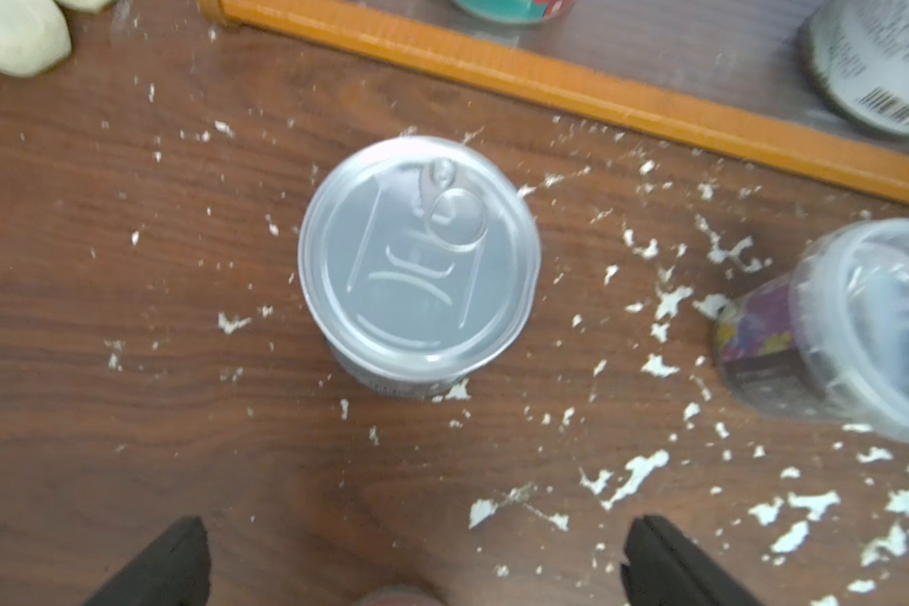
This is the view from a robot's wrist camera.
**Question:** How far forward must the end effector still travel before its fingertips draw level with the short tin can in inches? Return JSON.
**Answer:** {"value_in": 2.8}

**Question:** In the wrist image, what vertical offset does the short tin can have from the end effector's pointing axis in inches? Return JSON. Positive means down.
**Answer:** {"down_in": -1.2}

